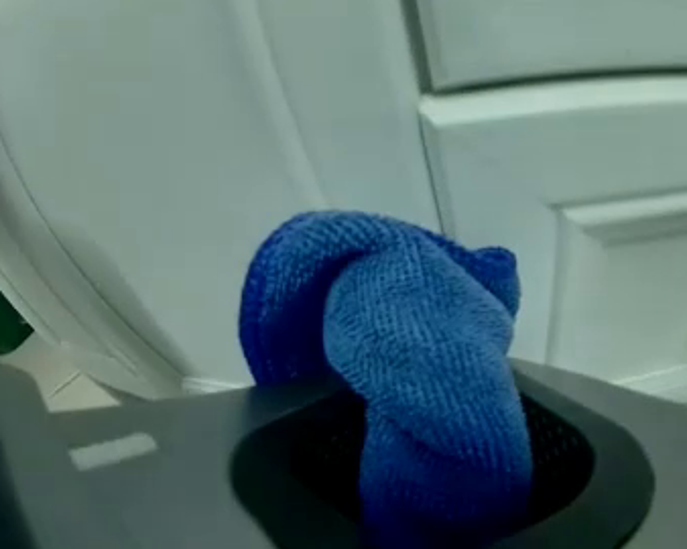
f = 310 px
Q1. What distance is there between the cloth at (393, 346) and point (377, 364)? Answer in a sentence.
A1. Point (377, 364) lies at a distance from the cloth at (393, 346) of about 6mm.

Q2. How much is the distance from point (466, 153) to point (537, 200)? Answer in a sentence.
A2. In the real scene, point (466, 153) and point (537, 200) are separated by 26mm, point to point.

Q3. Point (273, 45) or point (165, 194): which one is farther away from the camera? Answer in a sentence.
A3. Between point (273, 45) and point (165, 194), the more distant from the lens is point (165, 194).

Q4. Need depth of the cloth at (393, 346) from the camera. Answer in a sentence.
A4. The camera is separated from the cloth at (393, 346) by 71mm.

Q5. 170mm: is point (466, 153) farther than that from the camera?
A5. no

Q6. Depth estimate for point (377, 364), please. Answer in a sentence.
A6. From where the picture was taken, point (377, 364) is about 73mm away.

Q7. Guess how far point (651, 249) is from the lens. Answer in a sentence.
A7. Along the camera's viewing axis, point (651, 249) is 72mm out.

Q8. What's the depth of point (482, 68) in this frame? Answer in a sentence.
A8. In this image, the depth of point (482, 68) is roughly 55mm.

